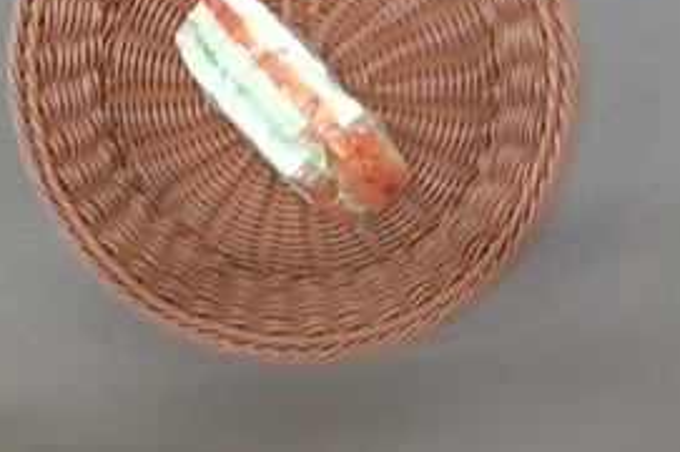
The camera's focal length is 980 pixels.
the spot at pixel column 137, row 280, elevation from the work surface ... 52 millimetres
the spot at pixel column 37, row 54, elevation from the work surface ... 49 millimetres
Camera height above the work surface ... 561 millimetres
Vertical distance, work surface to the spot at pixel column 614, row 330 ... 0 millimetres
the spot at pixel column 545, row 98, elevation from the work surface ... 45 millimetres
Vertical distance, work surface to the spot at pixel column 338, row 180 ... 114 millimetres
